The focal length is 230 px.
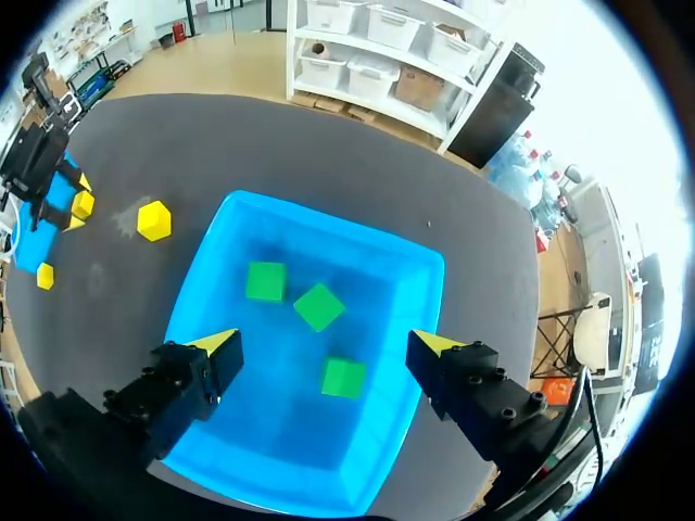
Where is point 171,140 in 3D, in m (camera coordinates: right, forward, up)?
(-0.250, 0.253, 0.174)

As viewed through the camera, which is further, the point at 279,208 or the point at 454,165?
the point at 454,165

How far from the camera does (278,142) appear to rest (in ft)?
0.86

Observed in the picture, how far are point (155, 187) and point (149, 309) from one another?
159 mm

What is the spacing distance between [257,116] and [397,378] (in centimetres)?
35.7

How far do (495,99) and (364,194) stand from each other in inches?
51.16

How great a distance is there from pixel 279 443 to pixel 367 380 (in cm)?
10.4

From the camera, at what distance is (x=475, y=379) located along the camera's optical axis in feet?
0.19

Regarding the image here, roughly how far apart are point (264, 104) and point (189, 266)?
263 millimetres

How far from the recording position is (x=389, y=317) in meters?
0.20

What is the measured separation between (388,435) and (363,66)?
1418 mm

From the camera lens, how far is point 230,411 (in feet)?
0.52

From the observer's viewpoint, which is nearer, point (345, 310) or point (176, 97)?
point (345, 310)

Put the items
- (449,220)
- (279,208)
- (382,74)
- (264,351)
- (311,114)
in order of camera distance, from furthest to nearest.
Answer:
1. (382,74)
2. (311,114)
3. (449,220)
4. (264,351)
5. (279,208)

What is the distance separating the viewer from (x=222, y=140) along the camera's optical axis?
258 mm

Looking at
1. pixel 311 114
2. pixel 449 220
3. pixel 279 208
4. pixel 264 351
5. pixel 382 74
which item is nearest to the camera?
pixel 279 208

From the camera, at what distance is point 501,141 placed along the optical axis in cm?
102.5

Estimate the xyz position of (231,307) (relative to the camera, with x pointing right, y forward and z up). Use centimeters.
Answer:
(-9.2, 18.9, -4.9)

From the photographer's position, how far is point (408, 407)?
0.383 feet

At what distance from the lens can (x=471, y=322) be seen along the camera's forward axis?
0.22 m

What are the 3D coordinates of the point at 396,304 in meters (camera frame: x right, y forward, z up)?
(0.056, 0.198, -0.045)

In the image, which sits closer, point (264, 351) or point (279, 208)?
point (279, 208)

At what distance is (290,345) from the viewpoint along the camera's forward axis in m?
0.18
